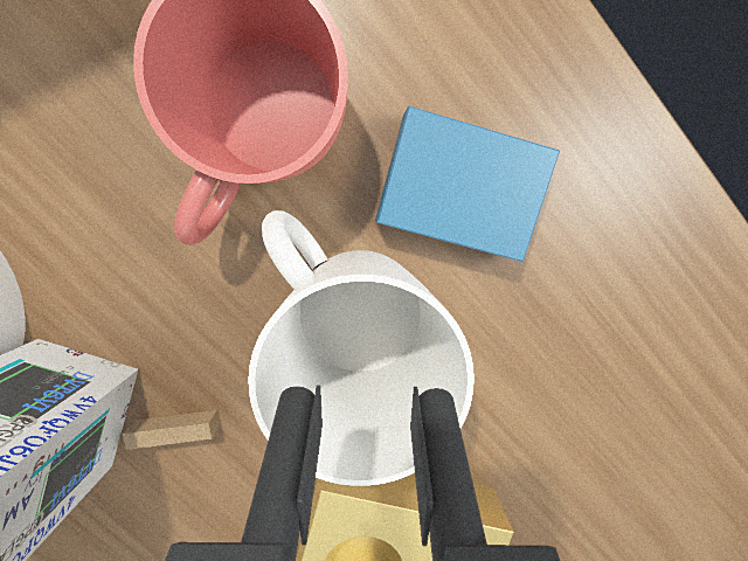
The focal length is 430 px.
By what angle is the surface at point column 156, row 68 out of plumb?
2 degrees
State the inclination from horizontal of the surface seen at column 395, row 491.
90 degrees
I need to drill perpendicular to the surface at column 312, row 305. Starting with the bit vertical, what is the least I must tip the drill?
0 degrees
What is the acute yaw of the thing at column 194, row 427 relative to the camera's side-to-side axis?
7 degrees
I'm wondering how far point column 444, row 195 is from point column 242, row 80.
123 mm
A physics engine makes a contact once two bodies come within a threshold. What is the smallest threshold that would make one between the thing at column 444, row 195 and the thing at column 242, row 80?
30 mm
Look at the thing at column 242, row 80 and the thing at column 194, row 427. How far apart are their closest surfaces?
109 mm
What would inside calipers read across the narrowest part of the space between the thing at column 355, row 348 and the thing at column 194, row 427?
71 mm
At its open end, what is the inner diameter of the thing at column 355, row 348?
78 mm
